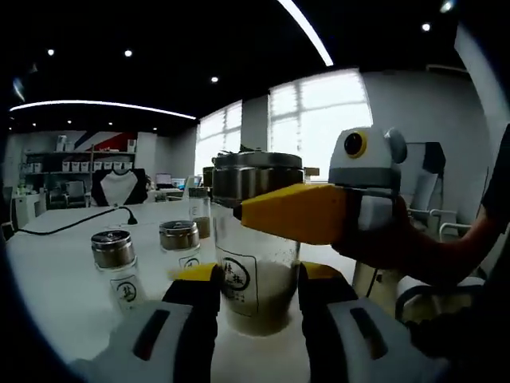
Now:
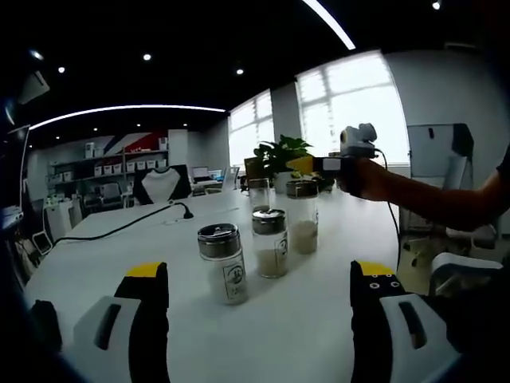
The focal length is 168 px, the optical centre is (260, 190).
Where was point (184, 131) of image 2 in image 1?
[153, 135]
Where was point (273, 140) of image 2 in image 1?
[238, 151]
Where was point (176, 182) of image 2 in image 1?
[133, 186]
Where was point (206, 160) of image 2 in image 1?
[171, 167]
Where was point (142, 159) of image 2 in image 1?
[109, 160]
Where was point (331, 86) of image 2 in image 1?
[303, 101]
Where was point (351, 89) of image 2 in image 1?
[322, 106]
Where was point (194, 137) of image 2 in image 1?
[162, 142]
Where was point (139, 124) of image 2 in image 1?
[110, 123]
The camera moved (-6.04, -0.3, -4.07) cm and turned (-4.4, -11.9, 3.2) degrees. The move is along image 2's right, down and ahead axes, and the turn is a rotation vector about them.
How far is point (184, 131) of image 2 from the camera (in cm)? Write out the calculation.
Match in image 1: (153, 135)
Lens distortion: too large to triangulate
Depth ~ 480.7 cm
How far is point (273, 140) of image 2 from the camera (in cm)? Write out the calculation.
Match in image 1: (238, 151)
Lens distortion: small
Without the rotation = (238, 151) rotated by (4.4, 11.9, -3.2) degrees = (270, 138)
Parallax in x = 270 - 273 = -3 px, too small to triangulate
Depth ~ 321.1 cm
